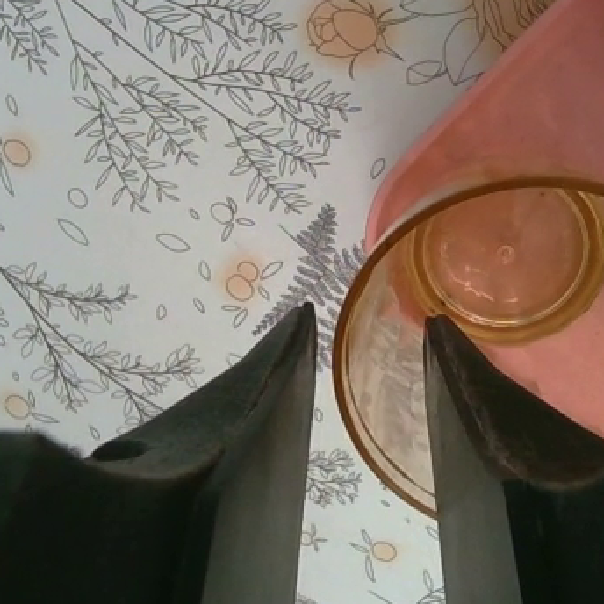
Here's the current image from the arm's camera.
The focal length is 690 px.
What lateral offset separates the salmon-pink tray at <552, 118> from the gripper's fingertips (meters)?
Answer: right 0.049
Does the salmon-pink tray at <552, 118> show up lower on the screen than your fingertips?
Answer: no
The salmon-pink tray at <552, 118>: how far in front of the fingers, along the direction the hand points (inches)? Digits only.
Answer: 2.5
